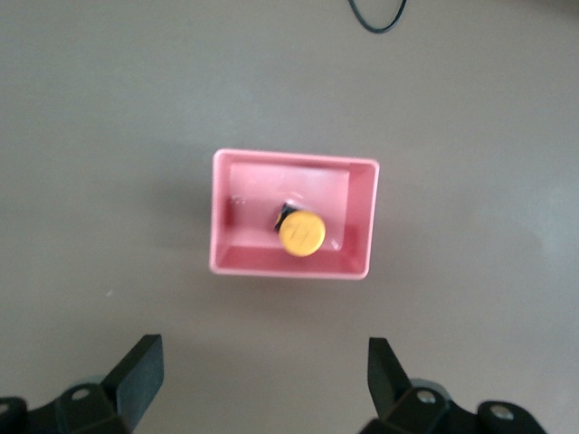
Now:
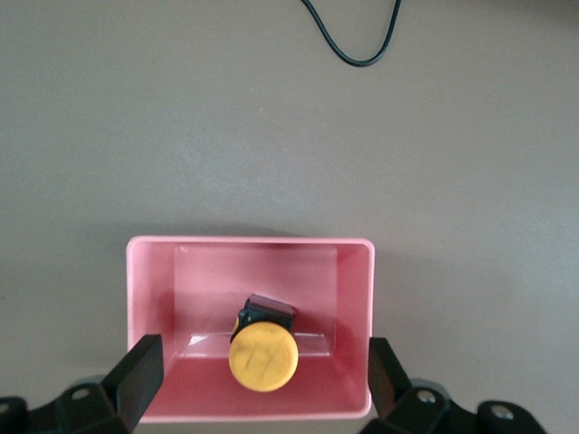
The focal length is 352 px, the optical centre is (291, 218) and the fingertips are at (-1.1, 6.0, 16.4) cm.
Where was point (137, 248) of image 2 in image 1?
[221, 157]
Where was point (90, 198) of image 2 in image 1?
[168, 124]
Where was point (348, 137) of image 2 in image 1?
[364, 89]
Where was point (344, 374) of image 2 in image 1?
[349, 258]
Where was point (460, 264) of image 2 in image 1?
[437, 190]
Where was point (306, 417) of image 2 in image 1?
[325, 276]
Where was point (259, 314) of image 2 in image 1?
[297, 209]
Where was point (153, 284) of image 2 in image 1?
[225, 186]
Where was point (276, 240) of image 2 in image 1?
[311, 157]
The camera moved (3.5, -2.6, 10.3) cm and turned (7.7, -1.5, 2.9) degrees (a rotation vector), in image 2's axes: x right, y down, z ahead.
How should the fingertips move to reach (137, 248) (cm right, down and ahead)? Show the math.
In image 1: (221, 157)
Lens distortion: small
Corrected for the turn = (221, 157) rotated by (-7.7, 1.5, -2.9) degrees = (230, 208)
Disparity in x = 230 - 137 = 93 px
Pixels from centre = 230 - 291 = -61 px
Depth = (focal length · move right - pixels from centre · move ahead) / disparity = (352 · 3.5 - (-61) · 10.3) / 93 = (1232 - (-628.3)) / 93 = 1860.3 / 93 = 20.0 cm
Right of the camera = (x - centre x) · depth / focal length = (137 - 291) · 20.0 / 352 = -8.8 cm
Down from the camera = (y - centre y) · depth / focal length = (248 - 218) · 20.0 / 352 = 1.7 cm
From the fingertips = (right, down, depth) - fingertips = (-8.8, 1.7, 20.0) - (-1.1, 6.0, 16.4) = (-7.7, -4.3, 3.6) cm
Between the fingers? no
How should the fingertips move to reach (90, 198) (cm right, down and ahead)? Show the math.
In image 1: (168, 124)
Lens distortion: small
Corrected for the turn = (168, 124) rotated by (-7.7, 1.5, -2.9) degrees = (178, 180)
Disparity in x = 178 - 90 = 88 px
Pixels from centre = 178 - 291 = -113 px
Depth = (focal length · move right - pixels from centre · move ahead) / disparity = (352 · 3.5 - (-113) · 10.3) / 88 = (1232 - (-1163.9)) / 88 = 2395.9 / 88 = 27.2 cm
Right of the camera ≈ -15.8 cm
Down from the camera ≈ -1.6 cm
From the fingertips = (right, down, depth) - fingertips = (-15.8, -1.6, 27.2) - (-1.1, 6.0, 16.4) = (-14.7, -7.6, 10.8) cm
Between the fingers? no
